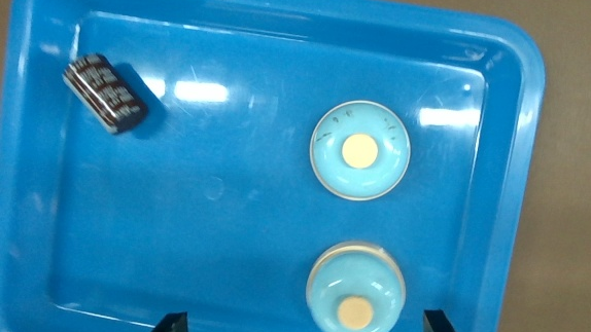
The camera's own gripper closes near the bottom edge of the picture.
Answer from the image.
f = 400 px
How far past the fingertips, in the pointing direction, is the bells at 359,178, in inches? 2.9 inches ahead.
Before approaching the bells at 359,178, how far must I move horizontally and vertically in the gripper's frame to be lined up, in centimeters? Move 2.8 centimeters right and 4.9 centimeters up.
